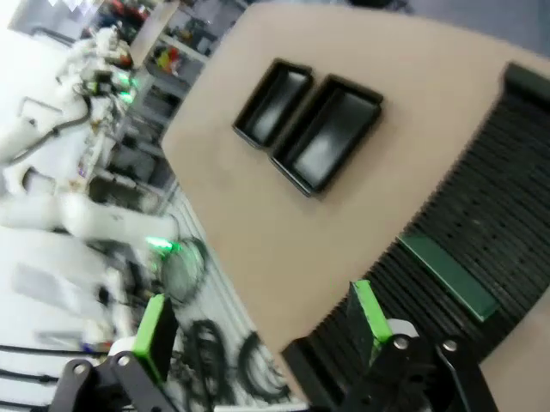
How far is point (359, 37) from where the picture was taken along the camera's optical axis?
1.679 ft

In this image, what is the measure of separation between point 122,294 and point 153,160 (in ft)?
7.43

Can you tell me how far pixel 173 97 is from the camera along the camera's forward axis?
2754 millimetres

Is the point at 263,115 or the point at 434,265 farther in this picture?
the point at 263,115

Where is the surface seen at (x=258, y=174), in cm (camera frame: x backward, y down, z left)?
(-60.3, -7.5, 3.6)

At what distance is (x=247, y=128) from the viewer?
0.67 metres

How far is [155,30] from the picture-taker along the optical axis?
202.8 centimetres

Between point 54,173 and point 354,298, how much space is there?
2705 millimetres

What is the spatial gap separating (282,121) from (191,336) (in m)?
0.59

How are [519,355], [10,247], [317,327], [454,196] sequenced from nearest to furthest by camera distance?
[519,355] → [454,196] → [317,327] → [10,247]

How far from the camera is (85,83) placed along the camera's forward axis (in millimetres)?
692

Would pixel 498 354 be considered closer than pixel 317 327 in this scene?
Yes

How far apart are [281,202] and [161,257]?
0.65 meters

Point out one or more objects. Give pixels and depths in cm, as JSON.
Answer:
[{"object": "BCB", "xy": [447, 276], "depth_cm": 30.1}]

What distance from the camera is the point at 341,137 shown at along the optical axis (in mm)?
480

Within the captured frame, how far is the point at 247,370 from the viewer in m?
0.66

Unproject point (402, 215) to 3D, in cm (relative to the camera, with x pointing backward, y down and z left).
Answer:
(-37.9, 0.4, -16.2)

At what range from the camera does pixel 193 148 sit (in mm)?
823
